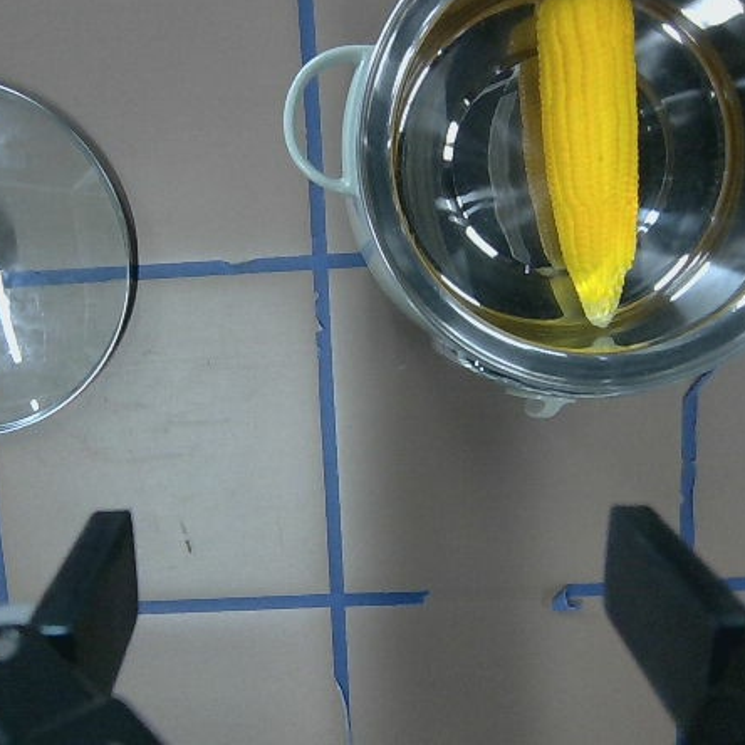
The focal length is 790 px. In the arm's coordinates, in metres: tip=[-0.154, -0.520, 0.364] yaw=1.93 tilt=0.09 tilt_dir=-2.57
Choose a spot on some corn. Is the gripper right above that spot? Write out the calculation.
Corn: pixel (586, 125)
Where the gripper would land: (353, 334)
Error right in the image: about 0.118 m
Error up in the image: about 0.117 m
Image right, in the arm's axes = (cos(yaw), sin(yaw)) = (cos(1.93), sin(1.93)) = (-0.352, 0.936)
Image up, in the arm's axes = (-sin(yaw), cos(yaw)) = (-0.936, -0.352)
Move = error right * image right + error up * image up = 0.118 * (-0.352, 0.936) + 0.117 * (-0.936, -0.352) = (-0.151, 0.069) m
Goal = tip + move = (-0.154, -0.520) + (-0.151, 0.069) = (-0.305, -0.451) m
Length of the move = sqrt((-0.151)^2 + 0.069^2) = 0.166 m
Lined up (within 0.02 m)? 0.166 >= 0.02, so no
